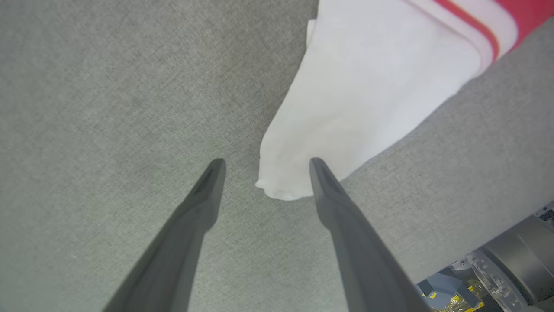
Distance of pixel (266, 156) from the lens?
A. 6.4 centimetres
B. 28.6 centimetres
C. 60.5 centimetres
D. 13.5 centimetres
D.
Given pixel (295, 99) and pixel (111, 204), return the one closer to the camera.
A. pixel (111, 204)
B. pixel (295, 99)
B.
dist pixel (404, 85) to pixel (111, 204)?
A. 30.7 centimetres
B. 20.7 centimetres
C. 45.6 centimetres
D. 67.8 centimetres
B.
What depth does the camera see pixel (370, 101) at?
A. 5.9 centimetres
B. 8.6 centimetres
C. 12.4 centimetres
C.
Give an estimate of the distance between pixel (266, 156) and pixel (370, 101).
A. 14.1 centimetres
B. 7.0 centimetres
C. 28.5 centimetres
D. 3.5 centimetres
B.
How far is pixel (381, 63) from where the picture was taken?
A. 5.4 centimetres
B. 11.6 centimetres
B.
